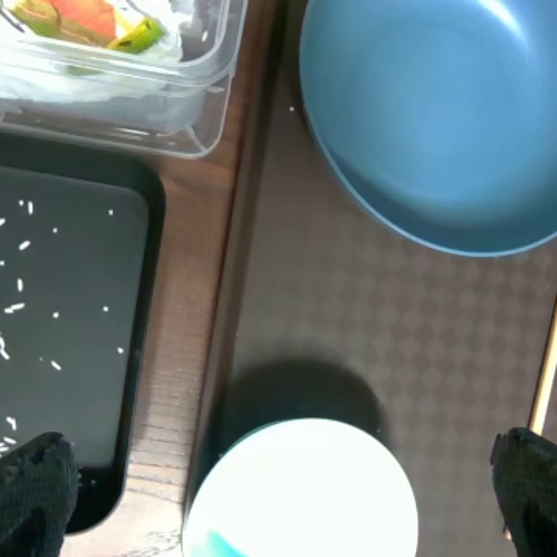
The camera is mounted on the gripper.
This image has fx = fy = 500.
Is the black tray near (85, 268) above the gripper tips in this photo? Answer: Yes.
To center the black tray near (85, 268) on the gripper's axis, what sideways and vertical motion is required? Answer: Left: 10.8 cm / down: 4.5 cm.
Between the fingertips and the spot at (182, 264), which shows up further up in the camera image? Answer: The spot at (182, 264).
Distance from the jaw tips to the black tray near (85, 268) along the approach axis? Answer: 18.2 cm.
